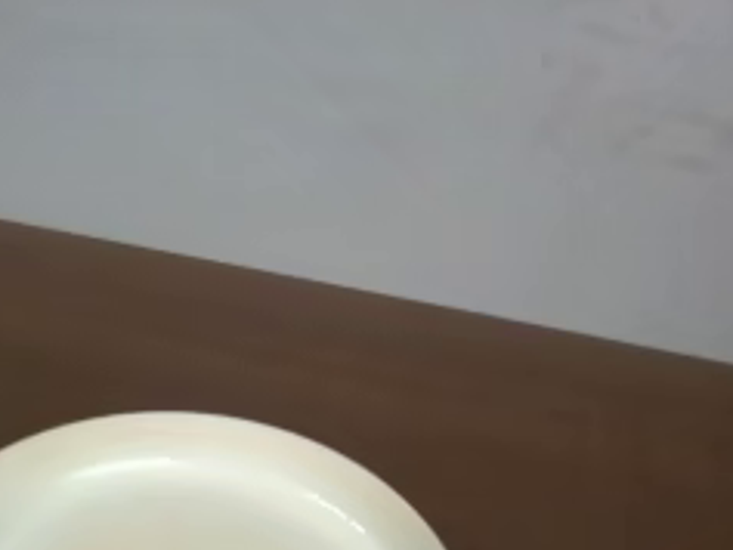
Prompt: How far is pixel (289, 20) from where the picture was taken?
(1) 127 centimetres (2) 60 centimetres (3) 28 centimetres
Response: 2

Prompt: I want to know how far pixel (230, 32) is from the camera.
(1) 60 centimetres (2) 174 centimetres (3) 102 centimetres
Response: 1

Prompt: Does pixel (44, 548) lie beyond 66 centimetres of the camera?
(1) Yes (2) No
Response: 2

Prompt: Of the two, pixel (1, 47) and pixel (363, 390), which is closest to the camera?
(1) pixel (363, 390) (2) pixel (1, 47)
Response: 1

